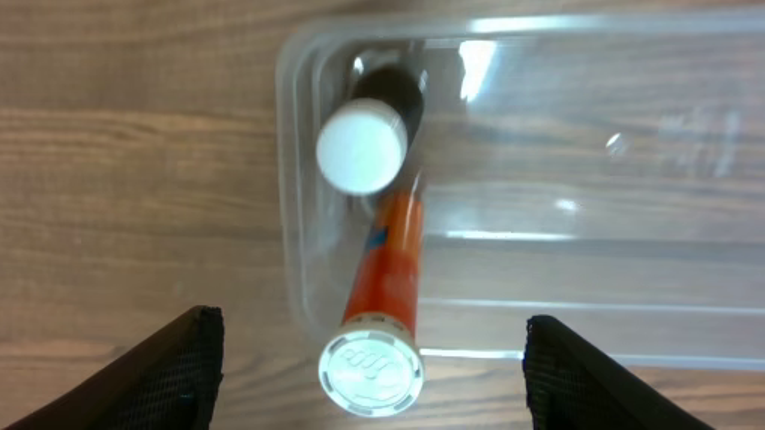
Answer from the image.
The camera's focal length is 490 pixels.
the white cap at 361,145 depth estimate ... 6in
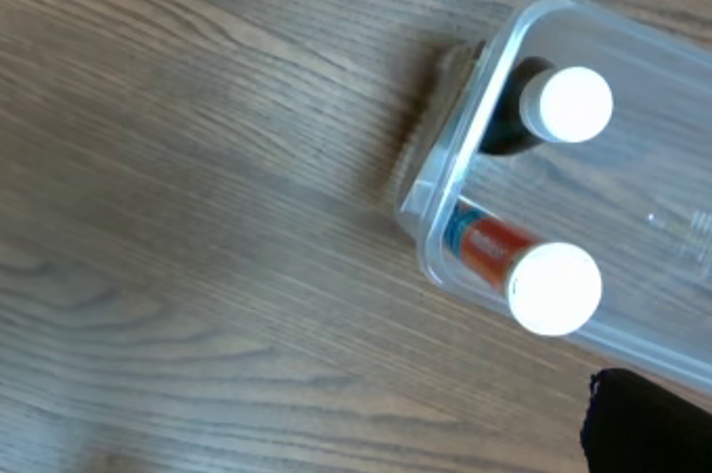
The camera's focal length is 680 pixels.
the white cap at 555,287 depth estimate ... 9in
